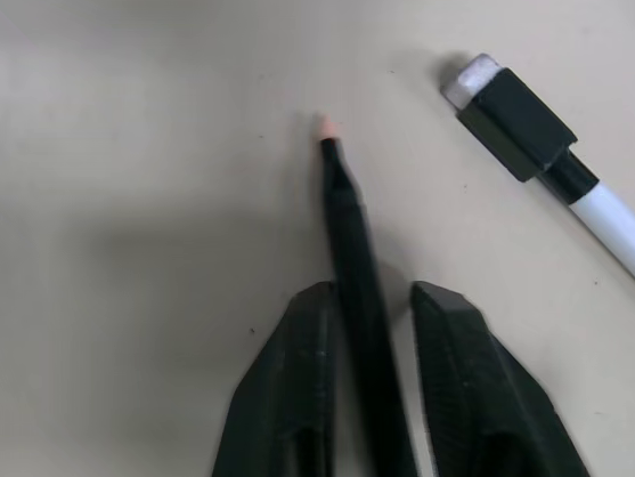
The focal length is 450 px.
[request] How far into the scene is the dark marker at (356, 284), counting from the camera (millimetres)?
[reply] Around 94 mm
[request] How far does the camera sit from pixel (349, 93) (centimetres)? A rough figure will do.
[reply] Around 11 cm
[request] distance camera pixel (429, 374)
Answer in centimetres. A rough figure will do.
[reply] Around 8 cm
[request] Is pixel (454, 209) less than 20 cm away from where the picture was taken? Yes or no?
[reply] Yes
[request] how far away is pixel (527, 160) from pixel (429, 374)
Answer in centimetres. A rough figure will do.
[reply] Around 5 cm
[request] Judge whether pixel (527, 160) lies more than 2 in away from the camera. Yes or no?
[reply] Yes
